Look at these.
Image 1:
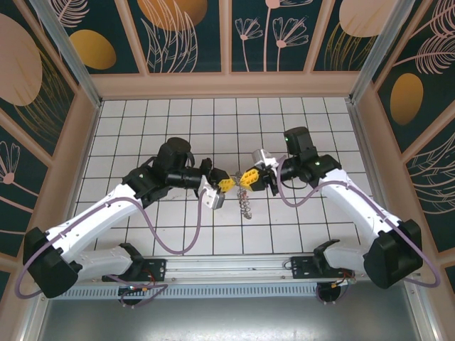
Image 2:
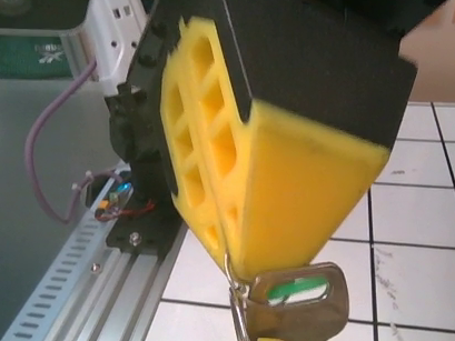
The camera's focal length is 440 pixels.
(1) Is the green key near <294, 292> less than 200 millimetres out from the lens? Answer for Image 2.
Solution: yes
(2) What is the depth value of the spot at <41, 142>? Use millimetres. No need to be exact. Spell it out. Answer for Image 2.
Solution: six hundred sixty-six millimetres
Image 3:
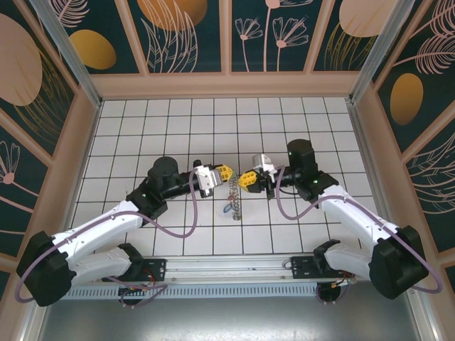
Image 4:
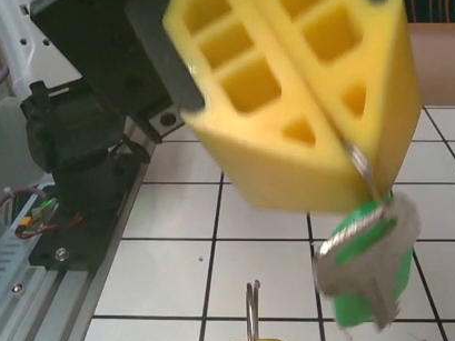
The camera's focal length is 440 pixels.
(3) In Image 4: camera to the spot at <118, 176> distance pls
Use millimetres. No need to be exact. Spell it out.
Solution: five hundred forty-two millimetres
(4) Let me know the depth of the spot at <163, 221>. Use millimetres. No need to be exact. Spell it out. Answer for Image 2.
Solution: four hundred eighty-seven millimetres
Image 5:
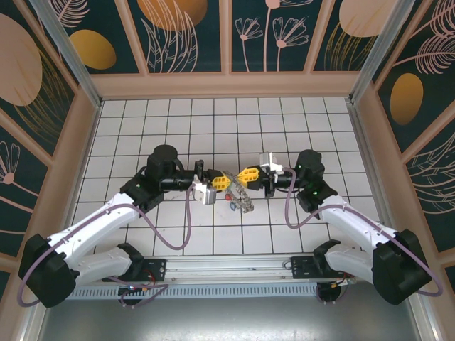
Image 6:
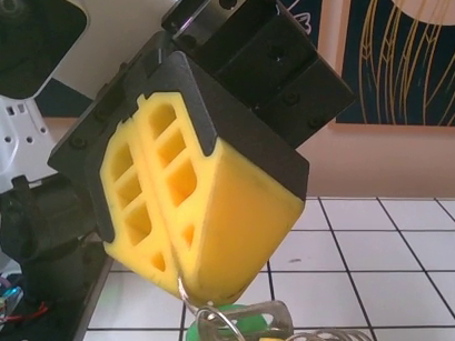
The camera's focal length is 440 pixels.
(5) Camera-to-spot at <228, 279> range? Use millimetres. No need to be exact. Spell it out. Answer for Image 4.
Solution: four hundred six millimetres
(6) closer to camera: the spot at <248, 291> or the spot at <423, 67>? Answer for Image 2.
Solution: the spot at <248, 291>
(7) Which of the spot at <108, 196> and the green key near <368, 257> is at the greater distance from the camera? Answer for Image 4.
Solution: the spot at <108, 196>
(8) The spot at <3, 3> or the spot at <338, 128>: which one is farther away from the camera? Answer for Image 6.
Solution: the spot at <338, 128>
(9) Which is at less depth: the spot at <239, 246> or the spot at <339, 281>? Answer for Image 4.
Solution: the spot at <339, 281>
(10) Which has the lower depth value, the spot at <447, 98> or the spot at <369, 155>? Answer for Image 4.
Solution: the spot at <369, 155>
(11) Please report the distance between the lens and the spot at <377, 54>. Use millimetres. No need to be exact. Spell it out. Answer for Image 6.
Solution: seven hundred one millimetres
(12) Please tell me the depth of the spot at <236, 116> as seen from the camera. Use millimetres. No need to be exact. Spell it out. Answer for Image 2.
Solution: ninety-one millimetres
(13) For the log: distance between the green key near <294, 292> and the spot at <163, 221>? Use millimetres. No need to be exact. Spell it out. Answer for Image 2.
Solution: four hundred one millimetres
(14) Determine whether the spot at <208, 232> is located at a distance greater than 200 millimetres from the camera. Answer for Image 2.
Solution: no
